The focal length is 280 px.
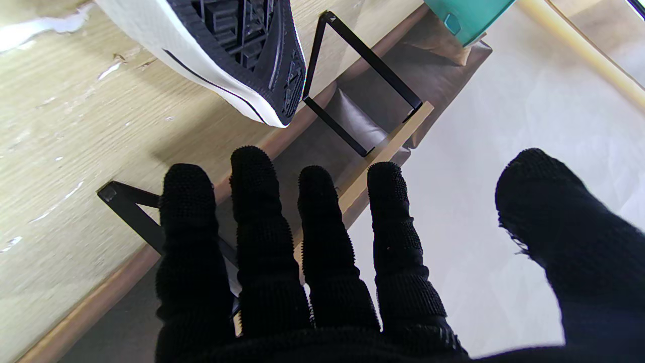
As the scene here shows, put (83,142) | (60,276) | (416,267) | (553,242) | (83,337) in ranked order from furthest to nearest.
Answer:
(83,337), (60,276), (83,142), (416,267), (553,242)

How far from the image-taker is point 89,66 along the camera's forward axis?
0.143 metres

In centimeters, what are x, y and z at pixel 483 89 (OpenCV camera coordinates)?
(36.0, -21.0, 64.2)

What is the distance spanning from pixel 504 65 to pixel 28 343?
1.004 m

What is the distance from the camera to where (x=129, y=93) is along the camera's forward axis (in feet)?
0.580

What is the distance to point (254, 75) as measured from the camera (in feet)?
0.441

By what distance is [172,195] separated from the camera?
0.303 ft

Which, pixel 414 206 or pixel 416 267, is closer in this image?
pixel 416 267

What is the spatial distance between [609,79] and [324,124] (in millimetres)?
802

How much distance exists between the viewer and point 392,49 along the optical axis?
2.077 ft

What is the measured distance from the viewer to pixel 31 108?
13.4cm

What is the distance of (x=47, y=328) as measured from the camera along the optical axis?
13.61 inches

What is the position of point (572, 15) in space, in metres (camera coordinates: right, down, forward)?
(0.699, -0.471, 0.777)

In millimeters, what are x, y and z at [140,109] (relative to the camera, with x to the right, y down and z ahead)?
(-136, -50, 197)

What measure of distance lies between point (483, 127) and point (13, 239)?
0.716m

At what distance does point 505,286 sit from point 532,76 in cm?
52.2

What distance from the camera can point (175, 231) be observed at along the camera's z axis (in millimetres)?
90

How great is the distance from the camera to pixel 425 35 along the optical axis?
66.2cm

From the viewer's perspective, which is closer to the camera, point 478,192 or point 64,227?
point 64,227

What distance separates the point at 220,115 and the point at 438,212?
0.416 meters

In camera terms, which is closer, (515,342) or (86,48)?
(86,48)

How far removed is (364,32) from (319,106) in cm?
15.0

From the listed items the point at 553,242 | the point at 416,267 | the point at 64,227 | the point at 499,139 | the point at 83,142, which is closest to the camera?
the point at 553,242
